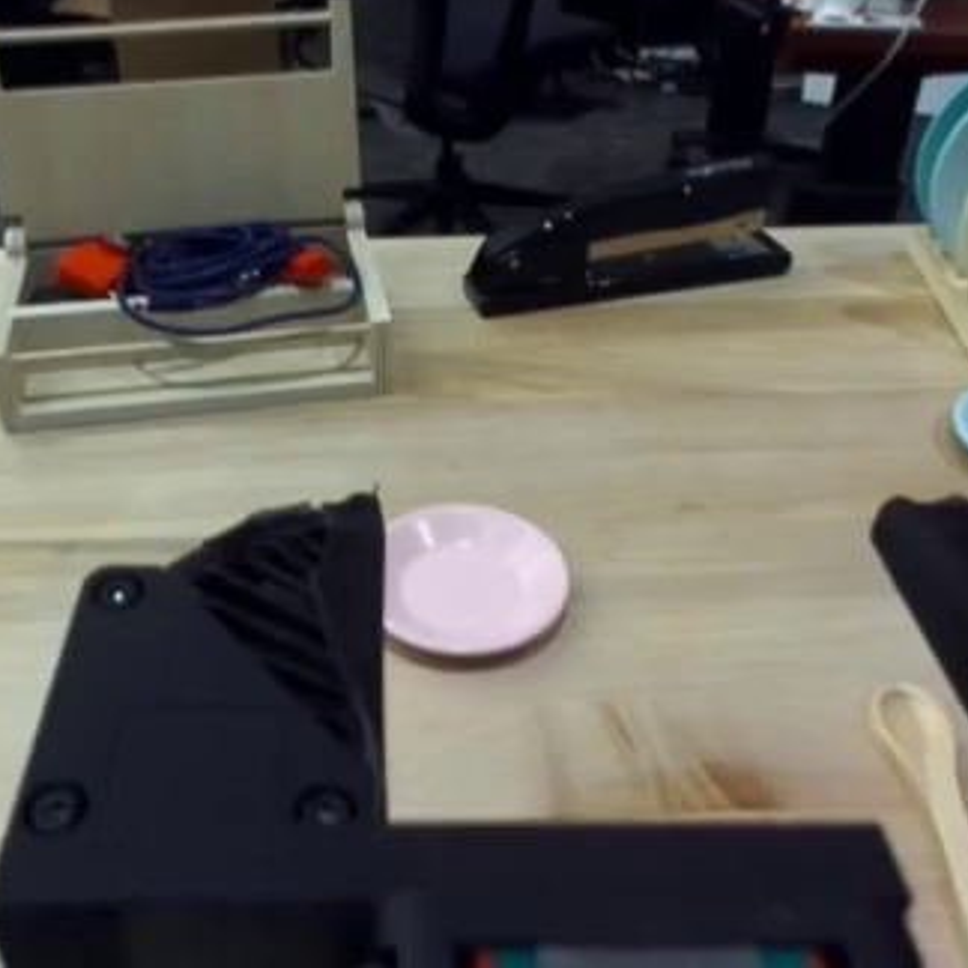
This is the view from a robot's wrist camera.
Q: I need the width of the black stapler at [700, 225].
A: 2.3 inches.
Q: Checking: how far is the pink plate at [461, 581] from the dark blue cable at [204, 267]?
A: 8.2 inches.
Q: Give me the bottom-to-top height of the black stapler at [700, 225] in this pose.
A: 2.2 inches.
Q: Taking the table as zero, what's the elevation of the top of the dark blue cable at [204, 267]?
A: 2.1 inches.
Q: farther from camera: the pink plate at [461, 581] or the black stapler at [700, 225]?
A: The black stapler.
